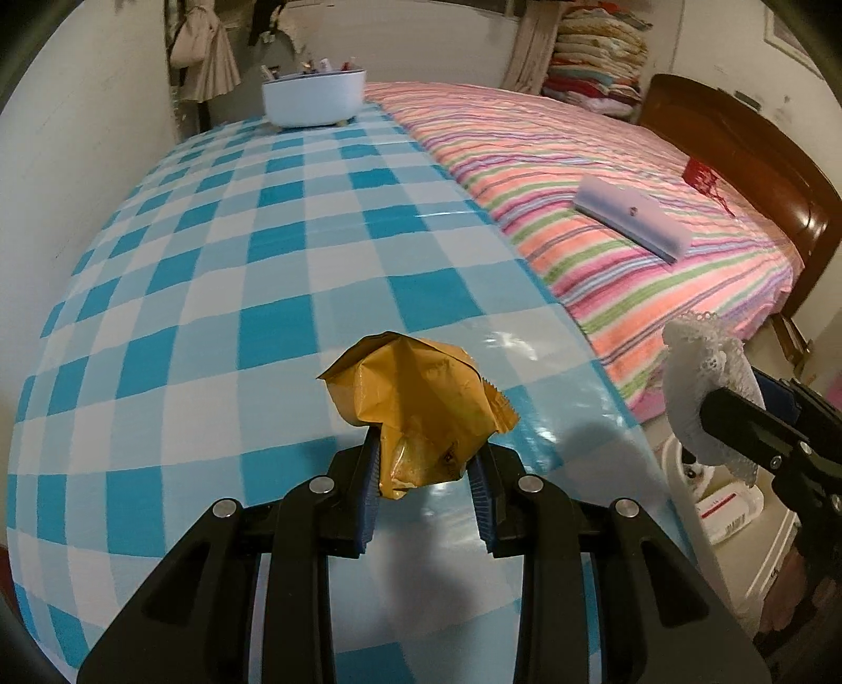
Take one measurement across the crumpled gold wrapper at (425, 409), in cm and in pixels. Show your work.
True span ≈ 5.6 cm
Edges: (384, 332), (461, 477)
Span in pixels = √((461 - 384)² + (477 - 332)²) = 164 px
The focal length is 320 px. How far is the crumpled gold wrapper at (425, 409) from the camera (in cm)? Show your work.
Depth = focal length · true span / span in pixels = 320 · 5.6 / 164 = 10.9 cm
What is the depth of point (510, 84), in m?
1.94
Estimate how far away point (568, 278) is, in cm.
27.9
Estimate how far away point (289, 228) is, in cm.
27.3
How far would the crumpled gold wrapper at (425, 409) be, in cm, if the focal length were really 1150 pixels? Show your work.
Depth = focal length · true span / span in pixels = 1150 · 5.6 / 164 = 39.3 cm
